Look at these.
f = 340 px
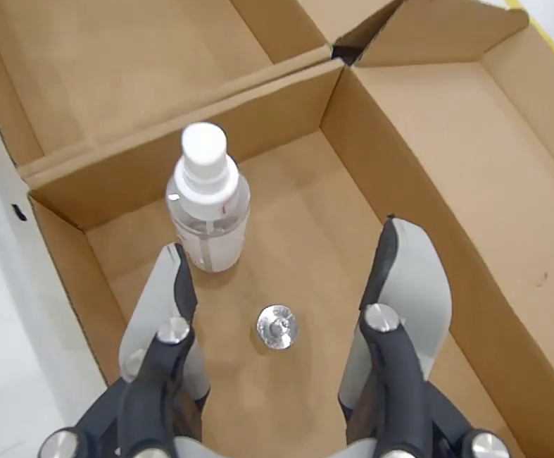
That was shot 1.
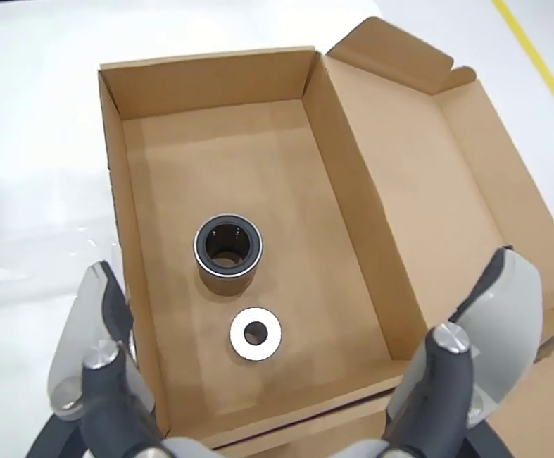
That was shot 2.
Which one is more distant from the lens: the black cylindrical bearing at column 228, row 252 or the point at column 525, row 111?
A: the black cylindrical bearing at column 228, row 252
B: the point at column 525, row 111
B: the point at column 525, row 111
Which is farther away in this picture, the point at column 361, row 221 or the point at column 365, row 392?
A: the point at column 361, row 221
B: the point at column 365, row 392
A: the point at column 361, row 221
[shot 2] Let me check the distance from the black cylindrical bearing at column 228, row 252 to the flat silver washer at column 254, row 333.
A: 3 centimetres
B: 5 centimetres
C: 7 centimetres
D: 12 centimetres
C: 7 centimetres
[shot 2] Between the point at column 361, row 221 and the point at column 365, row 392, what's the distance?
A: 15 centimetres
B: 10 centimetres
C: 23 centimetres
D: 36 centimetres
A: 15 centimetres
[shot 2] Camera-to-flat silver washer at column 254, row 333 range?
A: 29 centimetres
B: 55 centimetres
A: 29 centimetres
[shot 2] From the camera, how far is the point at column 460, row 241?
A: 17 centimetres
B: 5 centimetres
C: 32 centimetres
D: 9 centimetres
C: 32 centimetres
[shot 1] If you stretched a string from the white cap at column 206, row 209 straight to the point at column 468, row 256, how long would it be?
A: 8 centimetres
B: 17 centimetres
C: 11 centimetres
B: 17 centimetres
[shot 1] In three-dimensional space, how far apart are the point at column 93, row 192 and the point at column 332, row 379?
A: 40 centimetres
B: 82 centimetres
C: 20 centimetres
C: 20 centimetres
